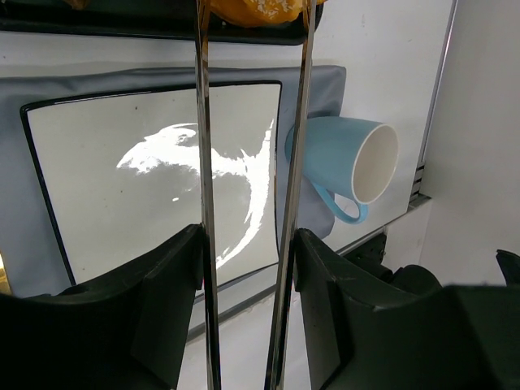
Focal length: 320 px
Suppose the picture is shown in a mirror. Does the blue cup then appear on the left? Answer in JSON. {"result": "yes"}
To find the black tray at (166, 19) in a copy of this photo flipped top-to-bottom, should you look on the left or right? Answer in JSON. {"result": "left"}
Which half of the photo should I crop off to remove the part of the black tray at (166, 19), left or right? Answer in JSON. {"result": "left"}
